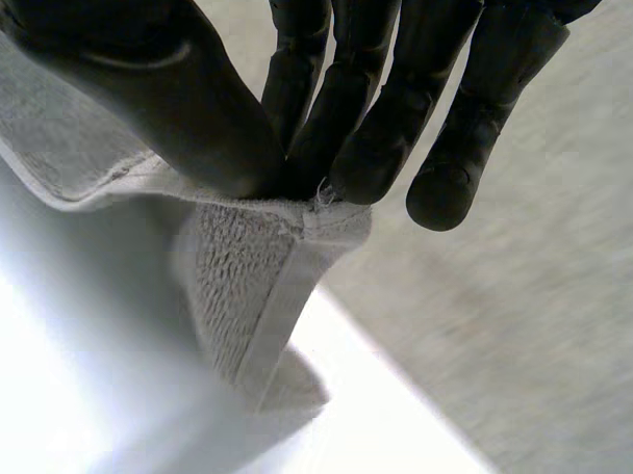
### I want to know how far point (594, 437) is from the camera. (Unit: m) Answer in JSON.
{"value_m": 0.523}

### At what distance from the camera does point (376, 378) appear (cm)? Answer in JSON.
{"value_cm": 56.4}

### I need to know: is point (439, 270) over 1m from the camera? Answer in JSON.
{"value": false}

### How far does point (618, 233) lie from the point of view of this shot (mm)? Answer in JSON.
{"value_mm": 485}

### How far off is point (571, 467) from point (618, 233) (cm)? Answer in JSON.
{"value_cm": 31.0}

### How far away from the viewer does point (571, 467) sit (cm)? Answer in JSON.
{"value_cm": 53.9}

